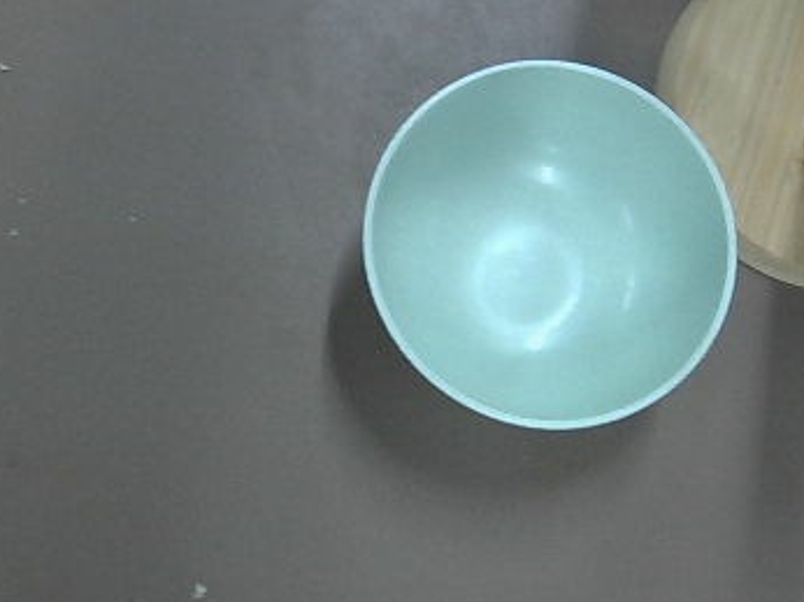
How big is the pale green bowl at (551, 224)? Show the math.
Actual span ≈ 13.3 cm
Opposite edges: (371, 185), (726, 304)
Span in the image = √((726 - 371)² + (304 - 185)²) = 374 px
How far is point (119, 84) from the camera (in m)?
0.43
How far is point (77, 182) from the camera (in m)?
0.42
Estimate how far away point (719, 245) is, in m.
0.39
